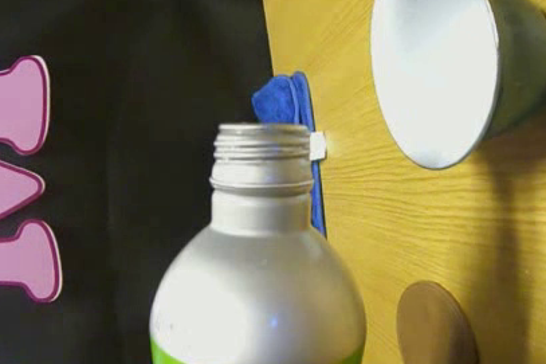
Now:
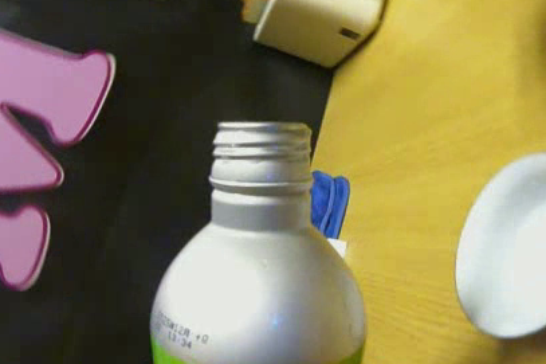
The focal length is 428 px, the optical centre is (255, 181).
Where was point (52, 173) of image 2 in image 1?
[34, 184]
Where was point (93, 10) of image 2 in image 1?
[2, 24]
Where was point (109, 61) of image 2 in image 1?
[38, 61]
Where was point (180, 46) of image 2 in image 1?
[100, 19]
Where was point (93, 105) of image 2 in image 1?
[41, 107]
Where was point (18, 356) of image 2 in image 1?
[75, 362]
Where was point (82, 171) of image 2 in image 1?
[58, 170]
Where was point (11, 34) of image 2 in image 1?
out of view
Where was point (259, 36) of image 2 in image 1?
out of view
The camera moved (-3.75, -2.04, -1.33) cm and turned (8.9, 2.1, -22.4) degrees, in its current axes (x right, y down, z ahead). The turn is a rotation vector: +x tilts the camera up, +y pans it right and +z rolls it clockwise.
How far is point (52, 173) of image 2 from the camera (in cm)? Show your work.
Match in image 1: (34, 184)
Lens distortion: too large to triangulate
Depth ~ 49.8 cm
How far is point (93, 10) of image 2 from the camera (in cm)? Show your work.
Match in image 1: (2, 24)
Lens distortion: too large to triangulate
Depth ~ 55.5 cm
